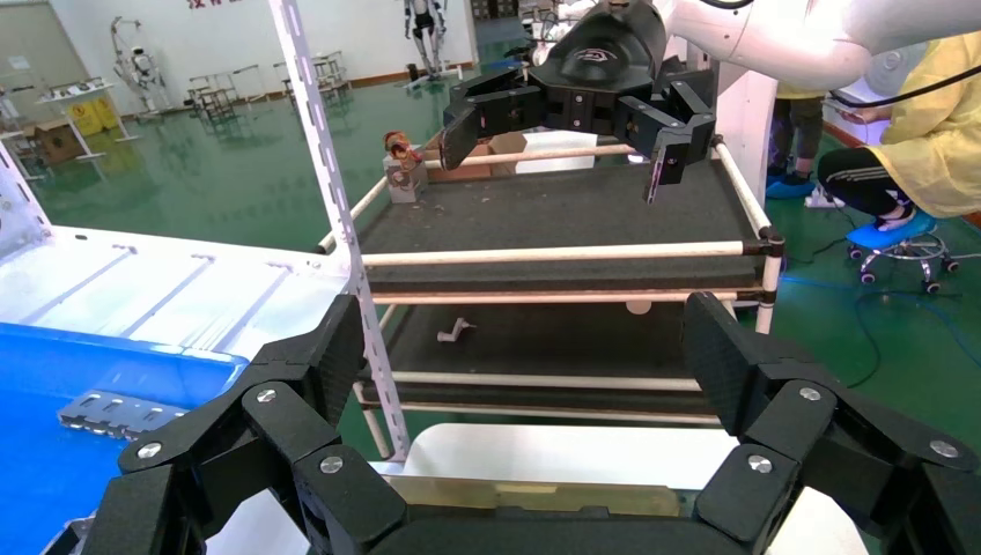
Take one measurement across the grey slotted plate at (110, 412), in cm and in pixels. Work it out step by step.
Physical size ~ 3.9 cm
Opposite edges: (117, 438), (127, 395)
Apparent size = sqrt((127 - 117)**2 + (438 - 395)**2) = 44 px
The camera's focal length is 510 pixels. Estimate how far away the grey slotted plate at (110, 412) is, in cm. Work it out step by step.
Depth = focal length * physical size / apparent size = 510 * 3.9 / 44 = 45.2 cm
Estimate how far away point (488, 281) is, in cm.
120.1
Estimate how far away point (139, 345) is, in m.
0.444
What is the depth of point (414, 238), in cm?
140.4
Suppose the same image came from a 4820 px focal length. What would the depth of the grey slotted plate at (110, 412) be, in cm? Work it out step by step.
Depth = focal length * physical size / apparent size = 4820 * 3.9 / 44 = 427.2 cm
